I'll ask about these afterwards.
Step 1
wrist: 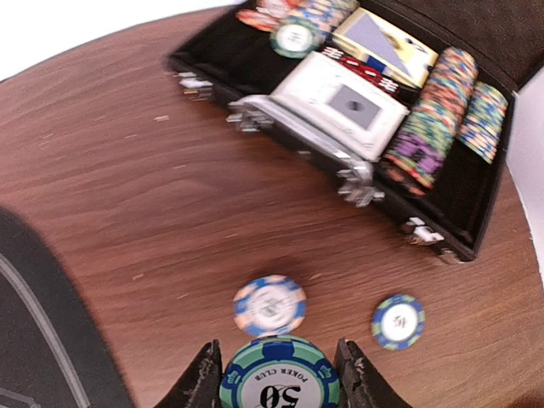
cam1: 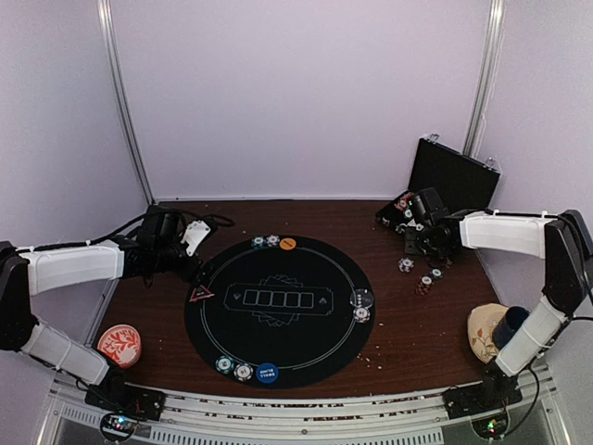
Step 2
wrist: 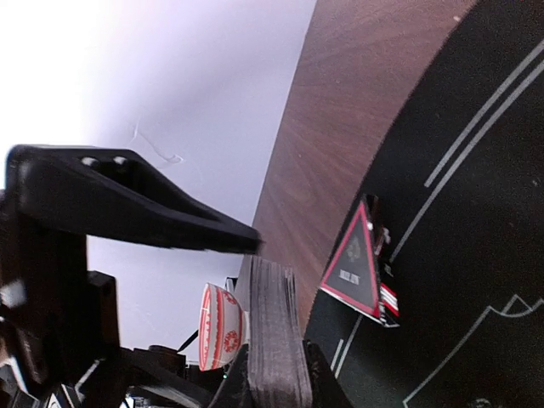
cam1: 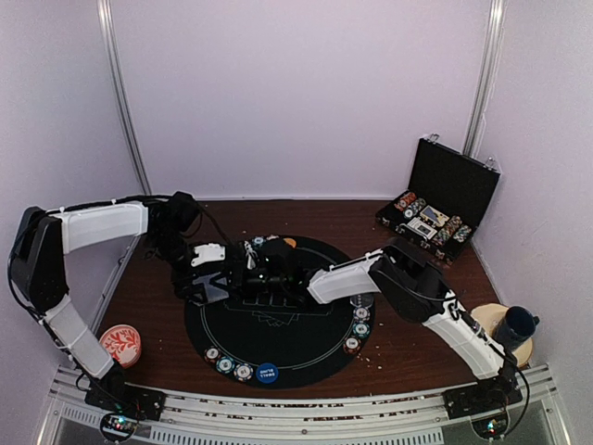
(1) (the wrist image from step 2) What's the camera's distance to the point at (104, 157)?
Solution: about 97 millimetres
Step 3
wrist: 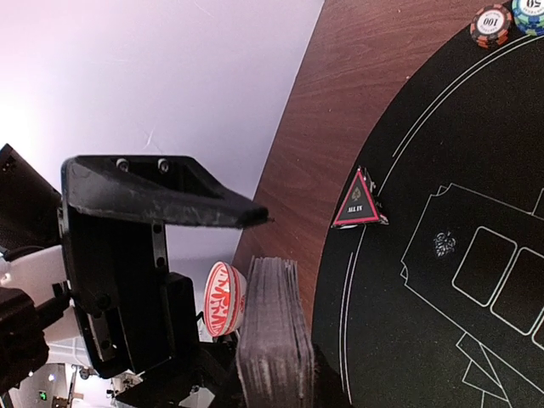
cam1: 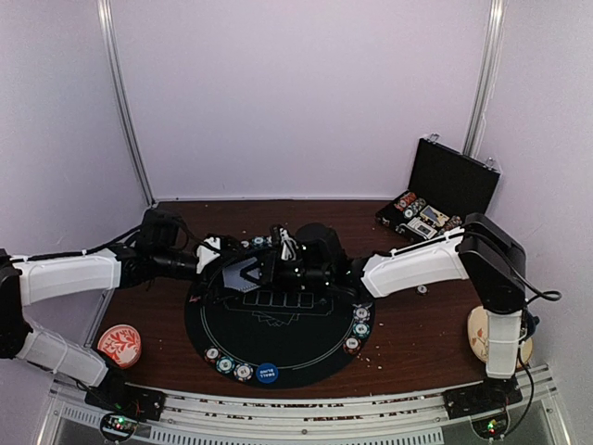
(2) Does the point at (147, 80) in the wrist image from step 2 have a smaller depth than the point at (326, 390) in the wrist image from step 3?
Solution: nope
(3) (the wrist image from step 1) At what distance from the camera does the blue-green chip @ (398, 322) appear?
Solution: about 179 millimetres
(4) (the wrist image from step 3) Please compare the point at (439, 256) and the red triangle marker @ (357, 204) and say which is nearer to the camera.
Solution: the point at (439, 256)
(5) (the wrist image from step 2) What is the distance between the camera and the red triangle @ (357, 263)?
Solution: about 140 millimetres
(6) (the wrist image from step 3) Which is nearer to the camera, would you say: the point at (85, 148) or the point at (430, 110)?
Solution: the point at (430, 110)
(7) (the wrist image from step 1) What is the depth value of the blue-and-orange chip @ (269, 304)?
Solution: about 173 millimetres
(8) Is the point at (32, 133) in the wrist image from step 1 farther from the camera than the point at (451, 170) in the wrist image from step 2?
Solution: yep
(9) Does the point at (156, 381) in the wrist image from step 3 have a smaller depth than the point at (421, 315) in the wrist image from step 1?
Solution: yep
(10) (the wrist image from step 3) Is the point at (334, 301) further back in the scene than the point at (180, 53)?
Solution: nope
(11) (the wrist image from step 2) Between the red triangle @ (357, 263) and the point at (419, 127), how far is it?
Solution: about 74 millimetres
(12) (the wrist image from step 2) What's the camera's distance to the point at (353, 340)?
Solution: about 144 millimetres
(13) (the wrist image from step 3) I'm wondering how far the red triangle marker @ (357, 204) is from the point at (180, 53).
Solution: about 414 millimetres
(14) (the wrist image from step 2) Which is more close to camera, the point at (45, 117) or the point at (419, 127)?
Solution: the point at (419, 127)
